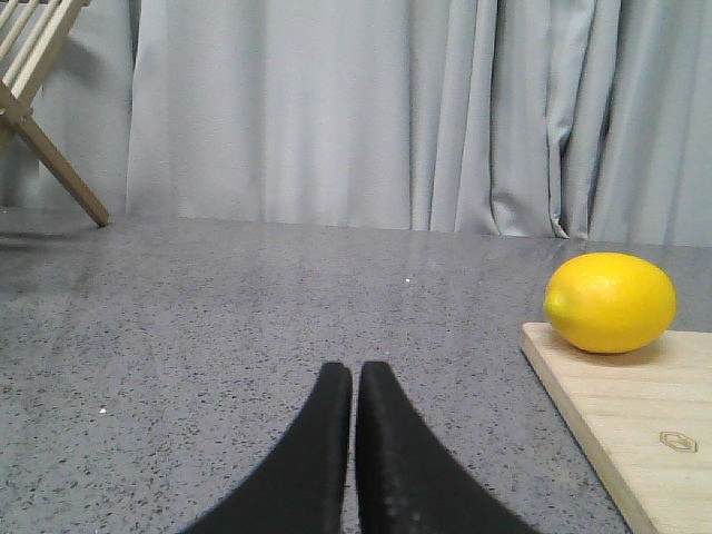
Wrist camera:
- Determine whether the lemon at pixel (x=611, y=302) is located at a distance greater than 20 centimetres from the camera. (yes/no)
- Yes.
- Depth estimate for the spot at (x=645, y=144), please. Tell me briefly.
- Its depth is about 70.9 centimetres.
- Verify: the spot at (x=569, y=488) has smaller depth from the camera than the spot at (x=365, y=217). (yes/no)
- Yes.
